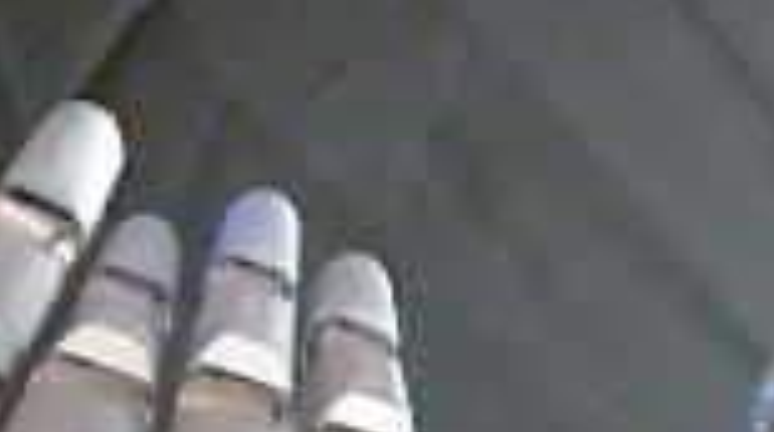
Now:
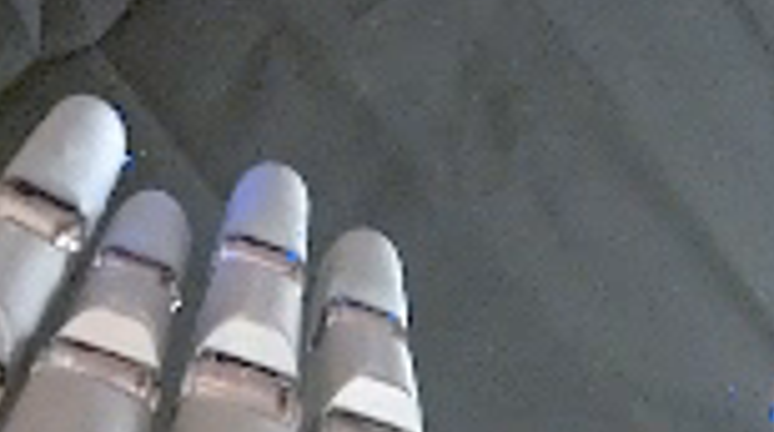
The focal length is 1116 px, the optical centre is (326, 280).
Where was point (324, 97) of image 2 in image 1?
[284, 181]
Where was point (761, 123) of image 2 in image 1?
[756, 167]
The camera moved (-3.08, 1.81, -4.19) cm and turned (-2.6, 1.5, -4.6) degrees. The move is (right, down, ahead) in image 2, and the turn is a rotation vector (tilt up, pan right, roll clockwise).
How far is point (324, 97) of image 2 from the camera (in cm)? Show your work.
In image 1: (284, 181)
Lens distortion: small, but non-square pixels can throw off triangulation
Depth by eye ~ 62.7 cm
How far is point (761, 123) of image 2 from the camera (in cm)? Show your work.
In image 1: (756, 167)
Lens distortion: small, but non-square pixels can throw off triangulation
Depth by eye ~ 64.1 cm
